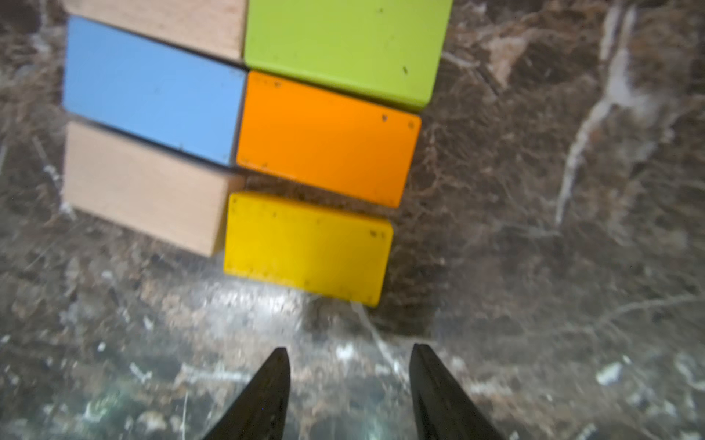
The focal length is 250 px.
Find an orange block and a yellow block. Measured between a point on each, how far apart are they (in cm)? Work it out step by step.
Orange block: at (319, 138), depth ≈ 8.1 cm
Yellow block: at (317, 249), depth ≈ 8.9 cm
Difference across the image ≈ 3.5 cm
Depth difference = 8.9 − 8.1 = 0.8 cm
Straight-line distance = √(difference across the image² + depth difference²) = √(3.5² + 0.8²) = 3.6 cm
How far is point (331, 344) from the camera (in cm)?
11.2
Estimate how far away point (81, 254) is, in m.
0.112
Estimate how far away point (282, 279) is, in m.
0.092
